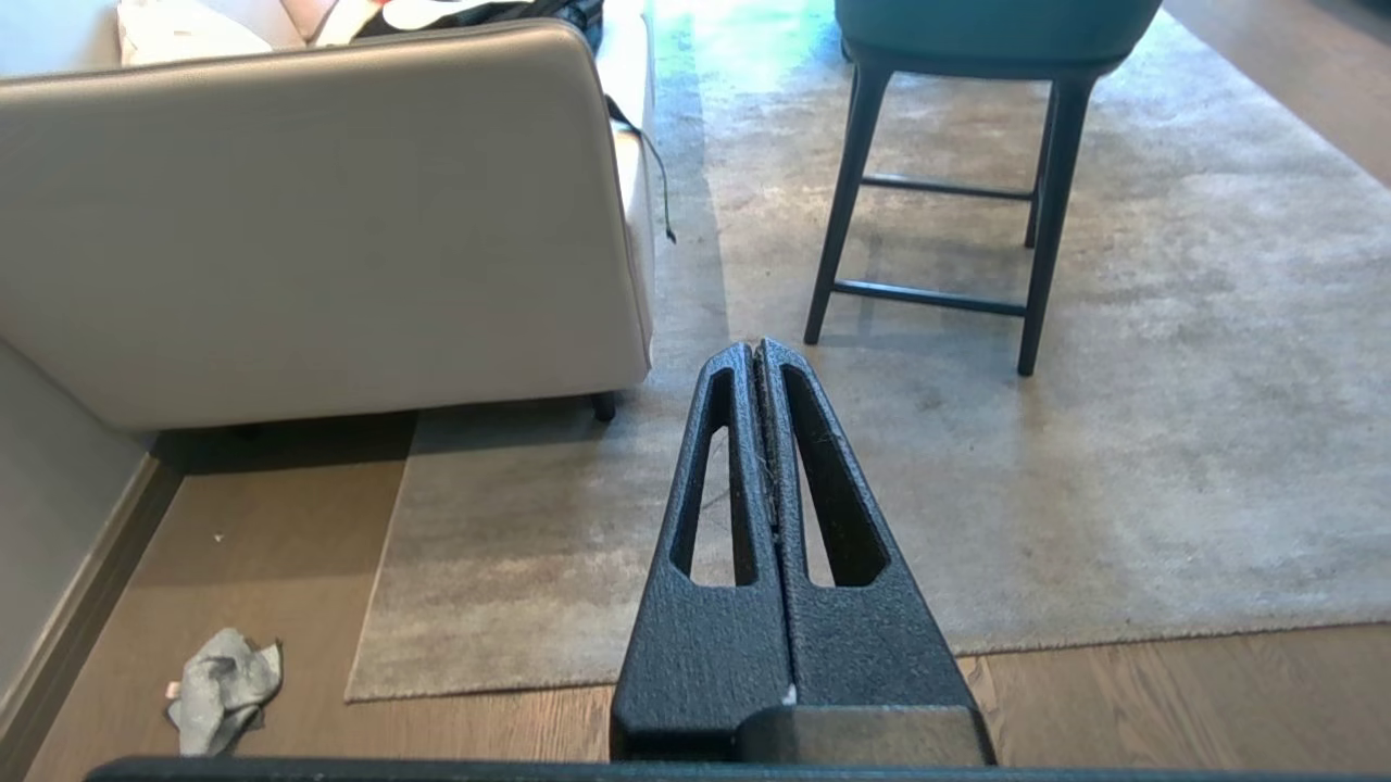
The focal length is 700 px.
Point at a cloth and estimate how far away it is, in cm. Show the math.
Location: (224, 688)
Edges: (184, 663), (258, 719)
Apparent size = sqrt((258 - 184)^2 + (719 - 663)^2) = 93 px
Actual size: about 11.9 cm
Distance = focal length * actual size / apparent size = 700 * 11.9 / 93 = 89.6 cm
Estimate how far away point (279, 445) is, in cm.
123.5
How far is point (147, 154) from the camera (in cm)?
73.8
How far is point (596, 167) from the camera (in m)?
0.784
